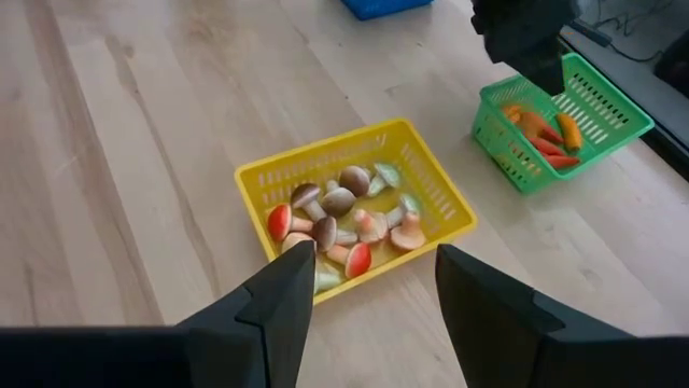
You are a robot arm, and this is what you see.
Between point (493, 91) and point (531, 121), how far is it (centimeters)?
7.4

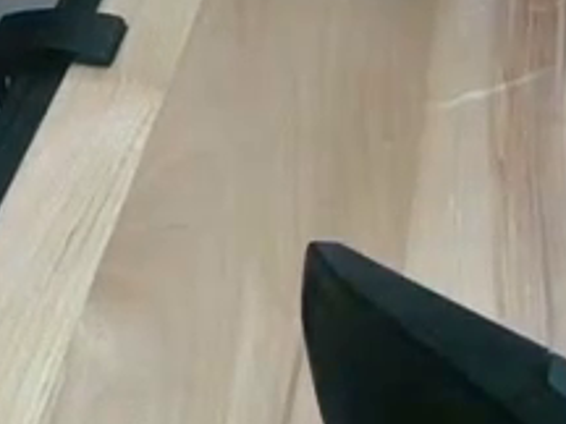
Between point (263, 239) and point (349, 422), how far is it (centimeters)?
18.6

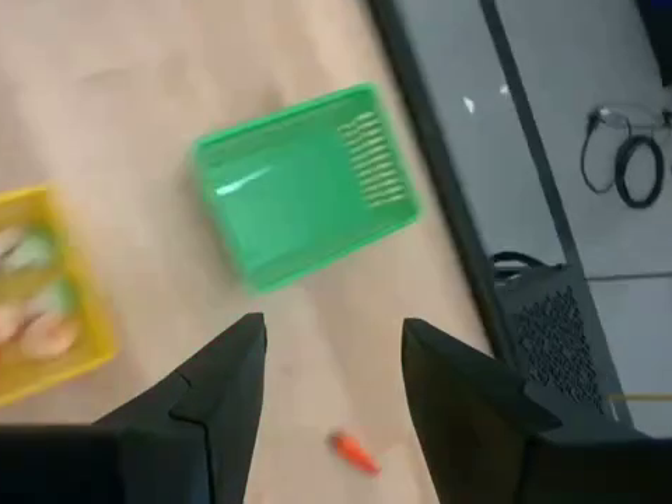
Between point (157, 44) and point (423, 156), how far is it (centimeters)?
24.8

